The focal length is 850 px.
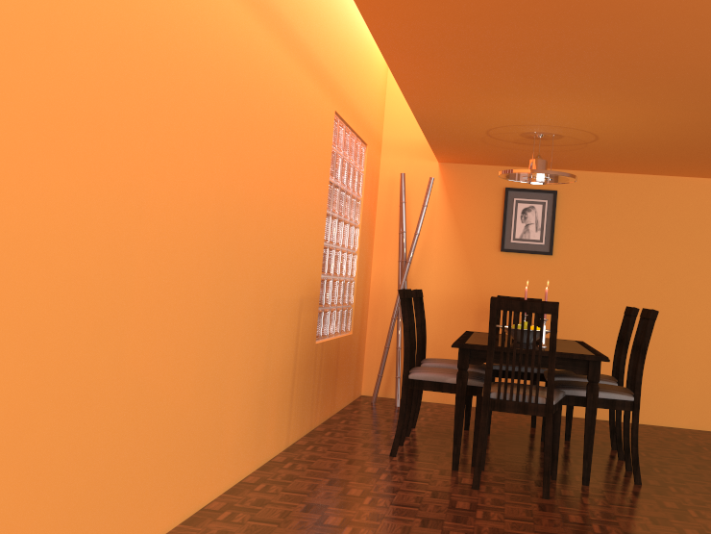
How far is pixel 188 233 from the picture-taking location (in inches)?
103

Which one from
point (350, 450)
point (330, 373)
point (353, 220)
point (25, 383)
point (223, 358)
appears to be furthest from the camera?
point (353, 220)

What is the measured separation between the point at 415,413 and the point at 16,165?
352 centimetres

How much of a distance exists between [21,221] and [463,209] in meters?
4.58

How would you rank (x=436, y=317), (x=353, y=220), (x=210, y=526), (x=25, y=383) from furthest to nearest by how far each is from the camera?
(x=436, y=317) > (x=353, y=220) > (x=210, y=526) > (x=25, y=383)

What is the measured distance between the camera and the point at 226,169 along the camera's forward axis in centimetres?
292

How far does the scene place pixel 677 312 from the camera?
5.79m

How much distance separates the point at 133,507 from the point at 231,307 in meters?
0.89

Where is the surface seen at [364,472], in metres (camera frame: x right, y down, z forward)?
(0.04, 0.88, 3.68)

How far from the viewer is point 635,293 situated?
19.2ft

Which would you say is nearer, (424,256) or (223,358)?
(223,358)

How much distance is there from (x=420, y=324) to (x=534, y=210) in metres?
1.75

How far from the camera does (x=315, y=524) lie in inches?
112

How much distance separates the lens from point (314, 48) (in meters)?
4.00

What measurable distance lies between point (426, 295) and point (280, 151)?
109 inches

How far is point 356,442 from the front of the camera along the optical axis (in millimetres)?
4363

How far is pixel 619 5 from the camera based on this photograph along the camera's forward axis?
8.37 ft

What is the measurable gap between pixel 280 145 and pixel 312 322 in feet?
3.86

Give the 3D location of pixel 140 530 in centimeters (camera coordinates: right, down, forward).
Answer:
(-61, 75, 245)

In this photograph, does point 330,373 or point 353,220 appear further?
point 353,220

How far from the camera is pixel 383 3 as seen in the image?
2725 mm

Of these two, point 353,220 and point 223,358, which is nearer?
point 223,358

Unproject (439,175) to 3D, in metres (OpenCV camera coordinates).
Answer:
(0.61, -0.66, 6.11)
